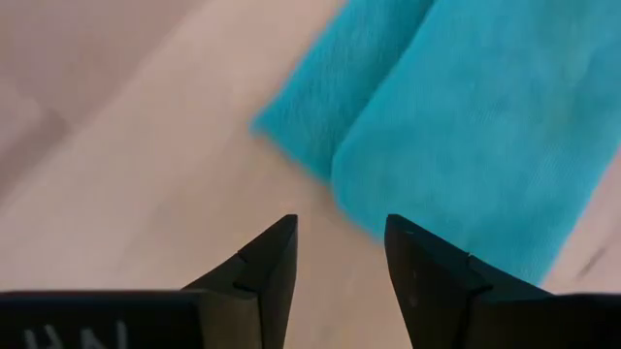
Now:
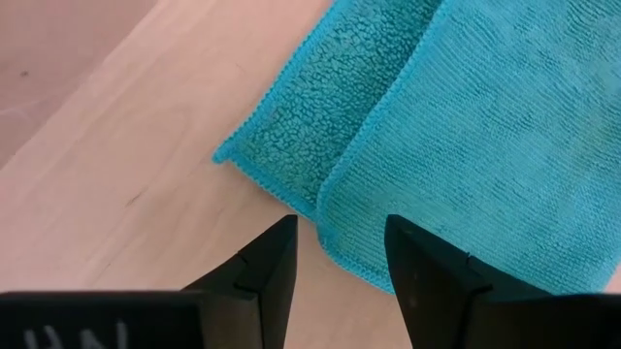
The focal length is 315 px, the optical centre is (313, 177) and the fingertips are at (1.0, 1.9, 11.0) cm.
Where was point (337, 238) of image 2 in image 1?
[348, 197]
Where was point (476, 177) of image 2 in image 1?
[462, 148]
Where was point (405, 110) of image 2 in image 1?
[404, 90]
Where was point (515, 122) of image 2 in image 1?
[495, 101]
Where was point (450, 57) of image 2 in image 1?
[442, 46]
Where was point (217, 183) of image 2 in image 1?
[251, 149]
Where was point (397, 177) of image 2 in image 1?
[397, 148]
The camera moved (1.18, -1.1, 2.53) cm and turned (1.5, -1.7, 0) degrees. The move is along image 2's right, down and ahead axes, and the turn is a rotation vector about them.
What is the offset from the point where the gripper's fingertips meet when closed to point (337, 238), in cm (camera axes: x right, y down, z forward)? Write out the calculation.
In image 1: (348, 197)
Lens distortion: small
Corrected for the turn = (348, 197) rotated by (-1.5, 1.7, 0) degrees = (358, 205)
Parallax in y = 205 - 238 = -33 px
Pixels from centre = 205 - 177 = 28 px
Depth = (focal length * move down - pixels from centre * move ahead) / parallax = (315 * (-1.1) - 28 * 2.53) / (-33) = (-346.5 - 70.84) / (-33) = -417.34 / (-33) = 12.6 cm
Right of the camera = (x - centre x) * depth / focal length = (337 - 313) * 12.6 / 315 = 1.0 cm
Down from the camera = (y - centre y) * depth / focal length = (238 - 177) * 12.6 / 315 = 2.4 cm
From the fingertips = (right, down, depth) - fingertips = (1.0, 2.4, 12.6) - (1.0, 1.9, 11.0) = (0.0, 0.5, 1.6) cm
Between the fingers? maybe
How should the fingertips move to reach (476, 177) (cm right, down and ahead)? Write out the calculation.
In image 1: (462, 148)
Lens distortion: small
Corrected for the turn = (462, 148) rotated by (-1.5, 1.7, 0) degrees = (473, 156)
Parallax in y = 156 - 177 = -21 px
Pixels from centre = 156 - 177 = -21 px
Depth = (focal length * move down - pixels from centre * move ahead) / parallax = (315 * (-1.1) - (-21) * 2.53) / (-21) = (-346.5 - (-53.13)) / (-21) = -293.37 / (-21) = 14.0 cm
Right of the camera = (x - centre x) * depth / focal length = (476 - 313) * 14.0 / 315 = 7.2 cm
Down from the camera = (y - centre y) * depth / focal length = (177 - 177) * 14.0 / 315 = 0.0 cm
From the fingertips = (right, down, depth) - fingertips = (7.2, 0.0, 14.0) - (1.0, 1.9, 11.0) = (6.2, -1.9, 3.0) cm
Between the fingers? no
